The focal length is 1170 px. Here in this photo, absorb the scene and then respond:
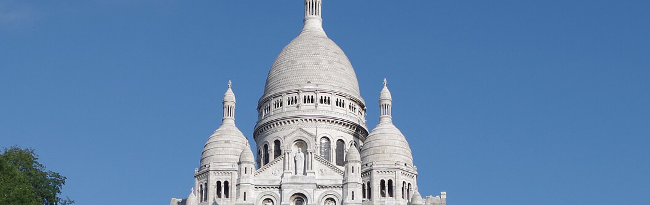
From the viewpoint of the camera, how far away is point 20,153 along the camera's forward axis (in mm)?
72273

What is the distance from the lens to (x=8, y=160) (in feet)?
229

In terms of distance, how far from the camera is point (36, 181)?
72981 millimetres

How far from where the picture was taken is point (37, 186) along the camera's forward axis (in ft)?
241
